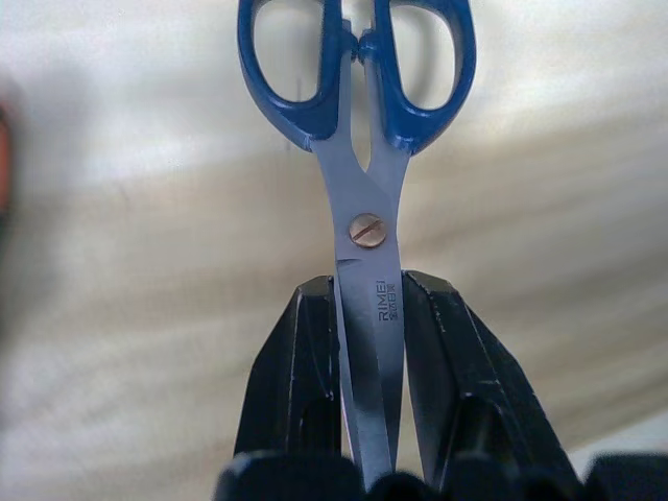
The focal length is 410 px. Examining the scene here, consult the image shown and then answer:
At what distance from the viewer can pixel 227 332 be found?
15.7 cm

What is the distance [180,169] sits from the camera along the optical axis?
0.141m

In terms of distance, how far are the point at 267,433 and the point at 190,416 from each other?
10.8 cm

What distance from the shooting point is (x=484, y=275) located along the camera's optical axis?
0.170 m

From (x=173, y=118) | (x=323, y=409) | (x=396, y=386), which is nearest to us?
(x=323, y=409)

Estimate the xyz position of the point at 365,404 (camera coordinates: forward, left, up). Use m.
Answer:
(0.092, -0.007, -0.034)

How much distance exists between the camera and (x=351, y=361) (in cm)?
9.1

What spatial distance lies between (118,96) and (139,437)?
12.0cm

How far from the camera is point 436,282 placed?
0.297ft

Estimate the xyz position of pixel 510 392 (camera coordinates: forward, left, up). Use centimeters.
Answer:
(6.5, -2.8, -2.2)

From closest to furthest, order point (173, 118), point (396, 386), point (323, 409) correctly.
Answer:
point (323, 409), point (396, 386), point (173, 118)

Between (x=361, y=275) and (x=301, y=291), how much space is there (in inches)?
0.61

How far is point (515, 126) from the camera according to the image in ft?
0.529

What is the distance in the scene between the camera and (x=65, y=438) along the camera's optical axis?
0.146 m

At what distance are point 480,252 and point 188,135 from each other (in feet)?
0.395

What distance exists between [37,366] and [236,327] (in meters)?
0.072

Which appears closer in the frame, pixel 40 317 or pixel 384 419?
pixel 384 419

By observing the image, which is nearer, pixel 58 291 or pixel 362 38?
pixel 362 38

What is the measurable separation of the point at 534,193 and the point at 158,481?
0.184 metres

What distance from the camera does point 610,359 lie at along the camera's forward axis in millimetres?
184

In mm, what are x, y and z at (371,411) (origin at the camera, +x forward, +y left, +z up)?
(92, -8, -36)

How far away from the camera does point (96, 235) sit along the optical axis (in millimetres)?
144
